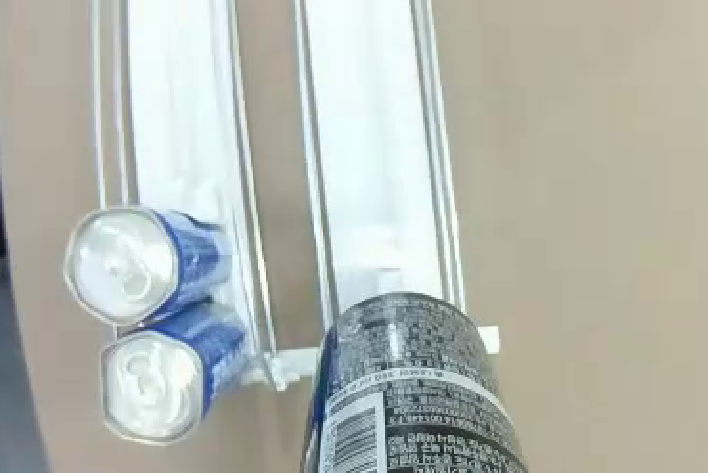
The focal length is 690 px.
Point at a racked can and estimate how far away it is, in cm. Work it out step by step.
Location: (169, 368)
Opposite edges: (152, 323), (197, 425)
Span in pixels = √((197 − 152)² + (425 − 323)²) = 111 px
Physical span ≈ 4.8 cm
Distance = focal length × physical span / span in pixels = 690 × 4.8 / 111 = 29.8 cm
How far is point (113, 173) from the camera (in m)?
0.404
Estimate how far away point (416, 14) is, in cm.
40.5
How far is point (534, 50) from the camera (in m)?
0.417
